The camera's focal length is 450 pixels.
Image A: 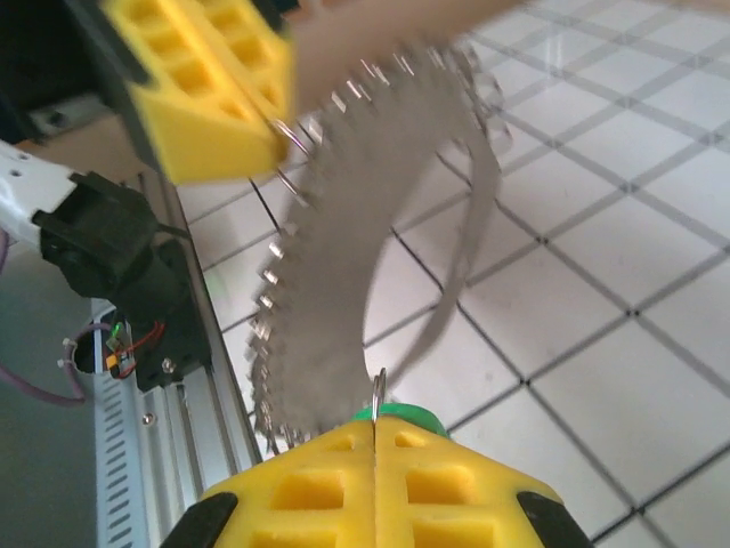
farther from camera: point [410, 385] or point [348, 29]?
point [348, 29]

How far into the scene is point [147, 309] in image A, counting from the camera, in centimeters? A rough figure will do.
43

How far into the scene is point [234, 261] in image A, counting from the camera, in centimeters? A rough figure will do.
50

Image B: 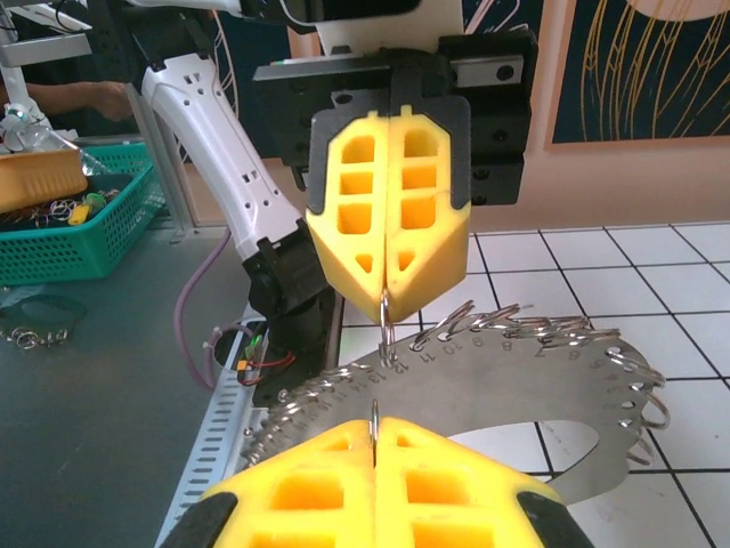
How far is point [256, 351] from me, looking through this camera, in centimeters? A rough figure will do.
52

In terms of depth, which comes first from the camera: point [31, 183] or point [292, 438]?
point [292, 438]

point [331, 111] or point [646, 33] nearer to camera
point [331, 111]

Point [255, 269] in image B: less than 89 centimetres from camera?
Yep

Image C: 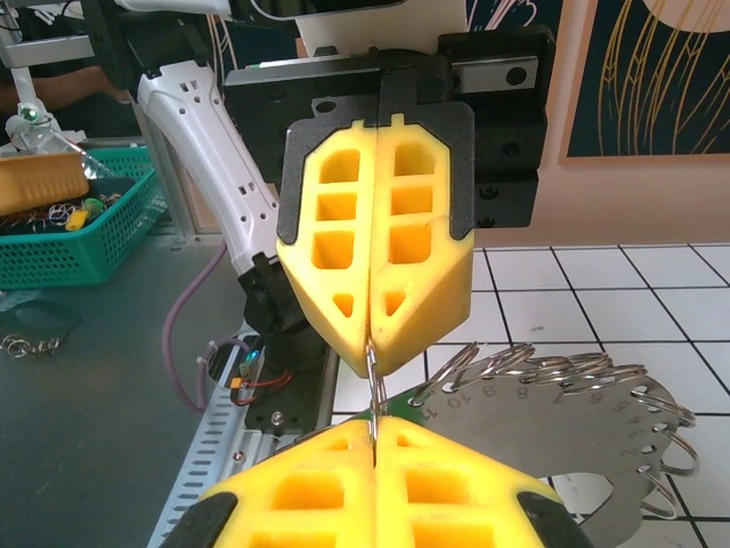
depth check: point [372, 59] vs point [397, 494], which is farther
point [372, 59]

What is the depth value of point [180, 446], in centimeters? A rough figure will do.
44

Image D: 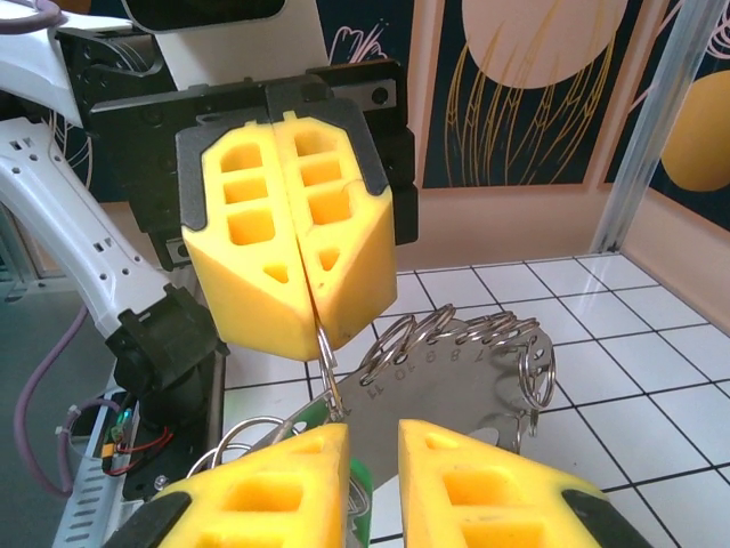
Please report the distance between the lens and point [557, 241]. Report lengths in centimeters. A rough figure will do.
87

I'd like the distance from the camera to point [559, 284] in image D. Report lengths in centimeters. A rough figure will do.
73

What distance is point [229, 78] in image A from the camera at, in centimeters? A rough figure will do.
12

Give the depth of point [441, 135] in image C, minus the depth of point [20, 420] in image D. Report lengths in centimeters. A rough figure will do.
-22

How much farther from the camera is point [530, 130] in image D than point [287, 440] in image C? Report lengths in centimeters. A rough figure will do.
30

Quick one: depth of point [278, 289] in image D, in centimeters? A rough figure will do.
9

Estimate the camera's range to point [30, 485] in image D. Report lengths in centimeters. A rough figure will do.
42

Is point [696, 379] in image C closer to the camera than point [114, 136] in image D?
Nope

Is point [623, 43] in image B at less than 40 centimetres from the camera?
Nope

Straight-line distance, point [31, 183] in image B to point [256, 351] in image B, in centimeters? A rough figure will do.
42

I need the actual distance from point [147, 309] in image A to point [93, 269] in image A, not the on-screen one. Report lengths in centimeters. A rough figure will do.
7

